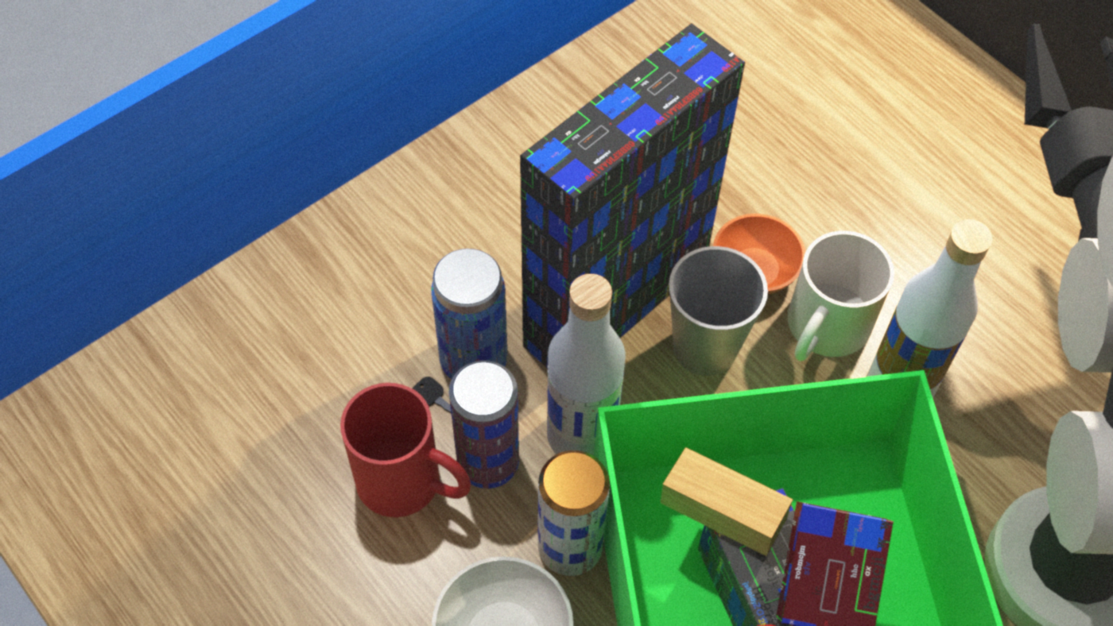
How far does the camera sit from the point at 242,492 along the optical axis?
115.9 cm

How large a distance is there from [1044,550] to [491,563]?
0.430 metres

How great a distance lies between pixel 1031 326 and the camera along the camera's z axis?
1253 millimetres

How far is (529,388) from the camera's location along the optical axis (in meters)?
1.214

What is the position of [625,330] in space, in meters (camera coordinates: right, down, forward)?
(0.062, 0.016, 1.237)

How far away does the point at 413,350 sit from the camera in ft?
4.040

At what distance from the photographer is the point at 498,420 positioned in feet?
3.465

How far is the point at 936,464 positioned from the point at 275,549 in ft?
1.752

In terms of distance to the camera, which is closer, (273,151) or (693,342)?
(693,342)

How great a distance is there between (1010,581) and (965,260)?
0.265 meters

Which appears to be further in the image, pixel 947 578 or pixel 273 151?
pixel 273 151

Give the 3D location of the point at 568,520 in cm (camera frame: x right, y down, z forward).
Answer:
(0.9, 15.4, 102.1)

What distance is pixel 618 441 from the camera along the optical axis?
3.668 ft

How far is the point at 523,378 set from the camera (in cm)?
121.9

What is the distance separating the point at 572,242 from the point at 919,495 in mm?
360

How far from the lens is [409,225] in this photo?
4.269ft
